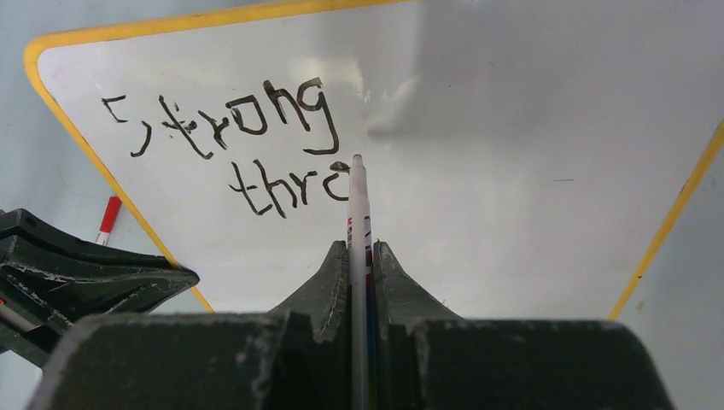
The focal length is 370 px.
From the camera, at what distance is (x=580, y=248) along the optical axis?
0.790ft

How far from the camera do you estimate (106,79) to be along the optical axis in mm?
189

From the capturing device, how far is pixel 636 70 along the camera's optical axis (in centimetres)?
16.6

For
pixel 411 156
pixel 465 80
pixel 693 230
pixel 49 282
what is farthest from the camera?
pixel 693 230

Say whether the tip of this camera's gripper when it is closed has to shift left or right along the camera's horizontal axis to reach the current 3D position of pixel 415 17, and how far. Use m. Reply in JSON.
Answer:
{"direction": "right", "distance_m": 0.022}

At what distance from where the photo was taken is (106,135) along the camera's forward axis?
213 mm

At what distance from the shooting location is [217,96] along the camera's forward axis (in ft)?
0.631

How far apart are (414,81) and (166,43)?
0.395ft

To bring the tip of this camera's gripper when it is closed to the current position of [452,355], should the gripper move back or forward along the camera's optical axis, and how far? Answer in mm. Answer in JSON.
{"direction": "back", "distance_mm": 117}

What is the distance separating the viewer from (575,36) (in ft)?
0.520

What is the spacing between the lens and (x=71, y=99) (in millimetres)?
198

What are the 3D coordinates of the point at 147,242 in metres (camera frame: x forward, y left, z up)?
(0.403, 0.241, -0.039)

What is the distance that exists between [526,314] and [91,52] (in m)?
0.333

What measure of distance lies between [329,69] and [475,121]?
7.9 cm

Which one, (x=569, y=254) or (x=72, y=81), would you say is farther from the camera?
(x=569, y=254)

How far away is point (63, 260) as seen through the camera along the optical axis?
0.785 feet

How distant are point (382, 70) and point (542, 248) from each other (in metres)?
0.160

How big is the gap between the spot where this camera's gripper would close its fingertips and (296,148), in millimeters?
89

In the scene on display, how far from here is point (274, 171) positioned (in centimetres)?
22.3

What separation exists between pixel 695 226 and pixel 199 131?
0.414 metres

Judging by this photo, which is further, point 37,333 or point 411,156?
point 37,333

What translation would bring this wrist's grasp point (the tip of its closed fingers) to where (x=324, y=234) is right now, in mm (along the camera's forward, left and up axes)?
(107, 28, -2)

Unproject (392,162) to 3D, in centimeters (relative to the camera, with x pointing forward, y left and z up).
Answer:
(21.2, -1.6, 2.6)

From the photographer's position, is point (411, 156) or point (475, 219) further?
point (475, 219)

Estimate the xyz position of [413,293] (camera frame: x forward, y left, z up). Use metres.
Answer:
(0.090, -0.012, -0.021)

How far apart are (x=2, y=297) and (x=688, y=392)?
0.508 m

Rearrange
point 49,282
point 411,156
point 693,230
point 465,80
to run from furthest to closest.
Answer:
point 693,230 → point 49,282 → point 411,156 → point 465,80
